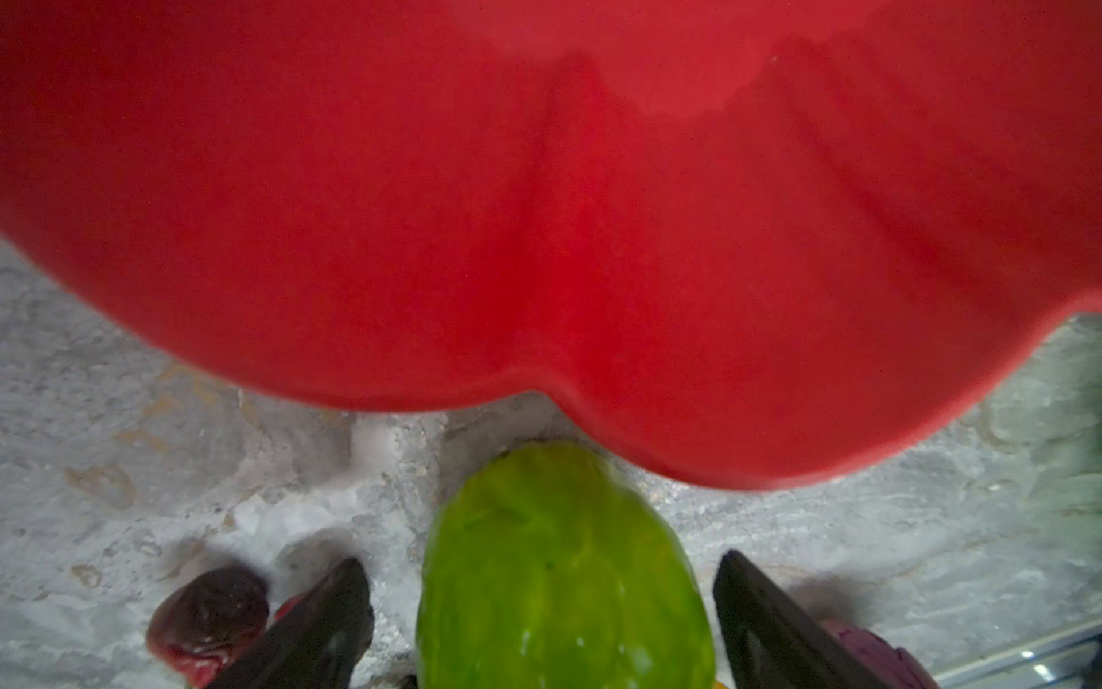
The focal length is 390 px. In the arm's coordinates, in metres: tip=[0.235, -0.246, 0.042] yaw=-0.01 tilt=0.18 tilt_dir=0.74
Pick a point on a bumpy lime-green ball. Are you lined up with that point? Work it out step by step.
Bumpy lime-green ball: pixel (560, 567)
Where the gripper would land: (522, 489)
Offset right in the picture ≈ 0.003 m
Offset up in the picture ≈ 0.019 m, ignoring height (the point only appears below the landing spot because of the viewpoint)
Picture right, in the arm's axes = (cos(yaw), sin(yaw)) = (cos(-0.01), sin(-0.01)) = (1.000, -0.010)
Picture up, in the arm's axes = (-sin(yaw), cos(yaw)) = (0.010, 1.000)
Move = offset right * picture right + offset up * picture up = 0.003 * (1.000, -0.010) + 0.019 * (0.010, 1.000) = (0.003, 0.019) m
Target = tip + move = (0.235, -0.246) + (0.003, 0.019) = (0.238, -0.227) m
Distance to move = sqrt(0.003^2 + 0.019^2) = 0.019 m
Lined up (within 0.02 m)? 0.019 < 0.02, so yes
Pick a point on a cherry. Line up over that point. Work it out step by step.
Cherry: pixel (208, 615)
Where the gripper would land: (522, 489)
Offset right in the picture ≈ -0.089 m
Offset up in the picture ≈ -0.020 m
Picture right, in the arm's axes = (cos(yaw), sin(yaw)) = (cos(-0.01), sin(-0.01)) = (1.000, -0.010)
Picture up, in the arm's axes = (-sin(yaw), cos(yaw)) = (0.010, 1.000)
Move = offset right * picture right + offset up * picture up = -0.089 * (1.000, -0.010) + (-0.020) * (0.010, 1.000) = (-0.089, -0.019) m
Target = tip + move = (0.235, -0.246) + (-0.089, -0.019) = (0.146, -0.265) m
Distance to move = sqrt((-0.089)^2 + (-0.019)^2) = 0.091 m
Lined up to begin with (within 0.02 m)? 0.091 >= 0.02, so no
